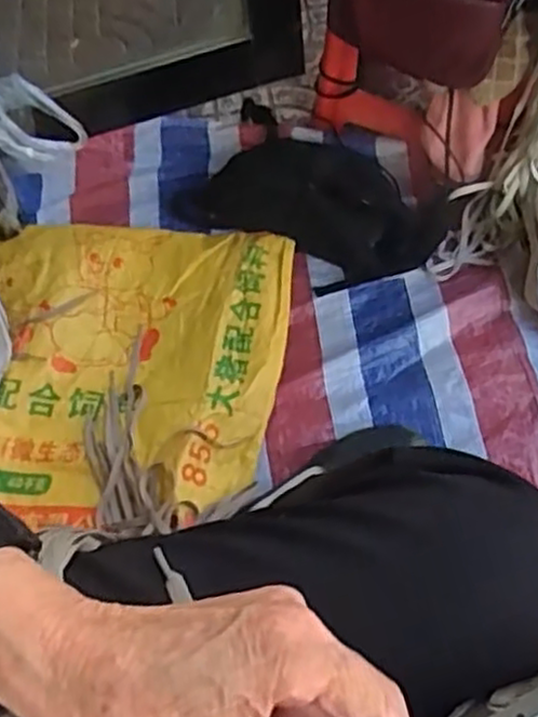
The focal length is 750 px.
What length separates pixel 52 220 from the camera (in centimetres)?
104.0

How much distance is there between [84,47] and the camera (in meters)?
1.201

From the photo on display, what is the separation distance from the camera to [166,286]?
954mm

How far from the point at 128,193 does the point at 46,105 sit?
18.8 cm

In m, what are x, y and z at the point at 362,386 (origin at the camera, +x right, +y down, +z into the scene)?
(0.110, 0.031, 0.874)

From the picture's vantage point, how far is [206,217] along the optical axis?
1012 millimetres

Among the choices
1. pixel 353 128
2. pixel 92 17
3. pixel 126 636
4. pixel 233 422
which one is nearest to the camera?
pixel 126 636

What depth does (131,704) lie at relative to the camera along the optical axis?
250 millimetres

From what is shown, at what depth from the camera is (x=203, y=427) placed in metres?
0.813

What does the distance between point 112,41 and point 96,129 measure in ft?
0.786

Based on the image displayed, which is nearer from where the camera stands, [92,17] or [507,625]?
[507,625]

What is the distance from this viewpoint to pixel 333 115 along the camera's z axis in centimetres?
104.7

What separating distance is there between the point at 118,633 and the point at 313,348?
26.32 inches

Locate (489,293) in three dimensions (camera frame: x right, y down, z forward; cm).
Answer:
(27.7, -8.2, 91.8)

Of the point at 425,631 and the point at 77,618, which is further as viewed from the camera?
the point at 425,631

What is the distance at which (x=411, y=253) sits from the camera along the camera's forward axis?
957 millimetres

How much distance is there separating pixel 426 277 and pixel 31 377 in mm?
492

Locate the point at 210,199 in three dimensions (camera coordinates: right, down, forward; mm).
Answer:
(-78, -215, 1004)

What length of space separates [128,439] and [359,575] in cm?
53.7

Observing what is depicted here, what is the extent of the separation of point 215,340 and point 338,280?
0.185m

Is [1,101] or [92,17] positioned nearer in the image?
[1,101]

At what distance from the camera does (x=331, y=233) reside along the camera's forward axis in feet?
3.101

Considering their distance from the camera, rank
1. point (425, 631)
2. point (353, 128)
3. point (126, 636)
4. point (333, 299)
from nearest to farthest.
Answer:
point (126, 636) < point (425, 631) < point (333, 299) < point (353, 128)
